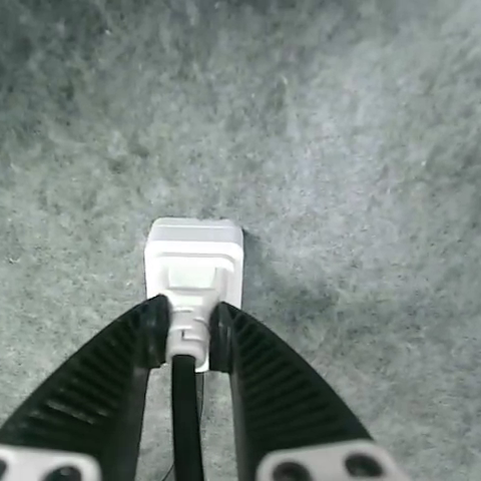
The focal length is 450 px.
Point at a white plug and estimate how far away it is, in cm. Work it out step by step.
Pixel: (194, 256)
Endpoints: (147, 293), (241, 296)
Span in the image = sqrt((241 - 147)^2 + (296 - 293)^2) = 94 px
Physical span ≈ 2.7 cm
Depth = focal length * physical span / span in the image = 450 * 2.7 / 94 = 12.9 cm
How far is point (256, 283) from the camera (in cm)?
14.4
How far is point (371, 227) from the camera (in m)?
0.129
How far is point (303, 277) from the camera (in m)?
0.141
